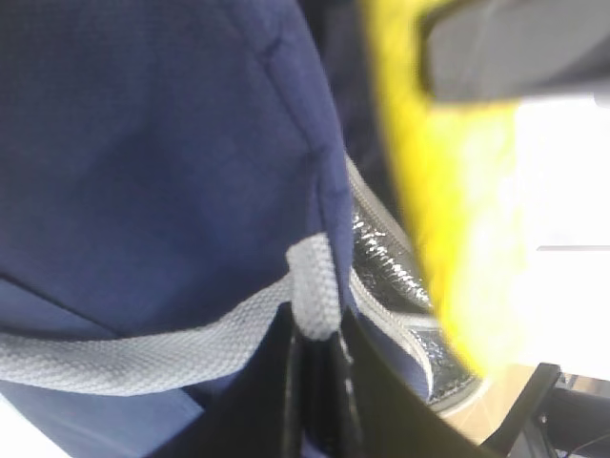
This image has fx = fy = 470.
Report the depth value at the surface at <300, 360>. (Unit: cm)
9.5 cm

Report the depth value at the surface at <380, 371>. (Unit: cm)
8.4 cm

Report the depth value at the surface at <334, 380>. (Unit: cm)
8.9 cm

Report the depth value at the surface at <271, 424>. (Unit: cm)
6.8 cm

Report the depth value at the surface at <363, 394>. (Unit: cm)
7.7 cm

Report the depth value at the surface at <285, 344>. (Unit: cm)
9.3 cm

